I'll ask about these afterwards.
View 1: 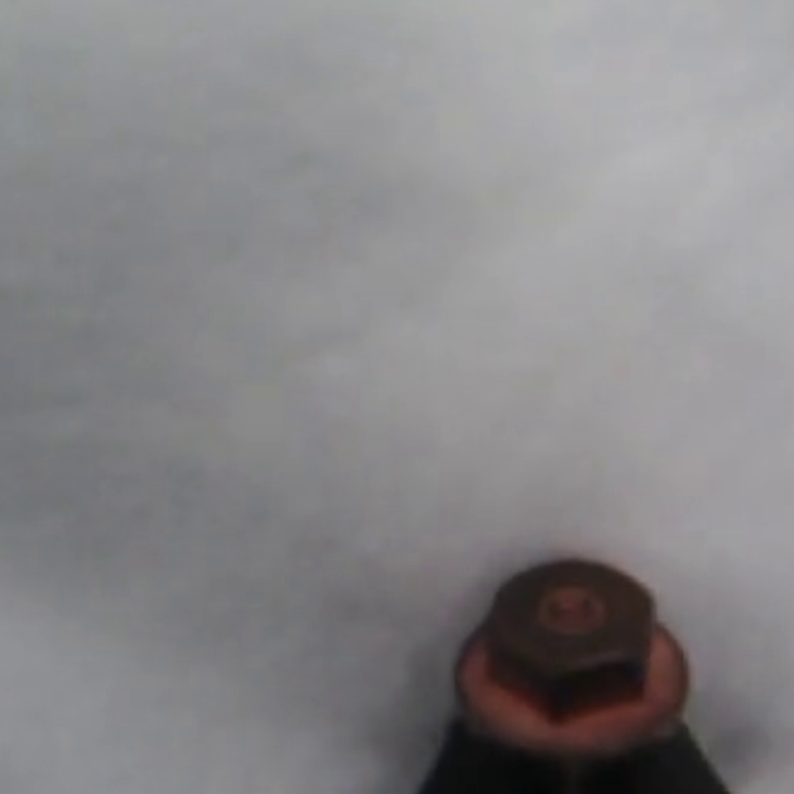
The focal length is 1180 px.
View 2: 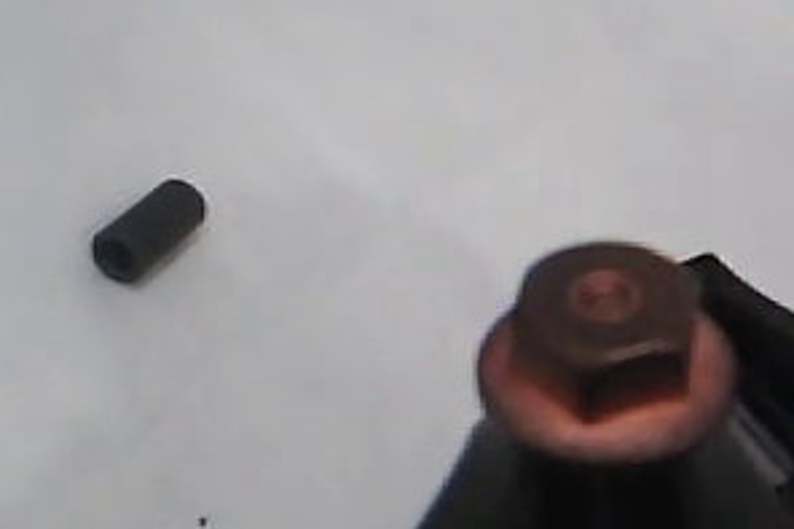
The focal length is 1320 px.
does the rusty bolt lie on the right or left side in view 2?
right
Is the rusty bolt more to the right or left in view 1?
right
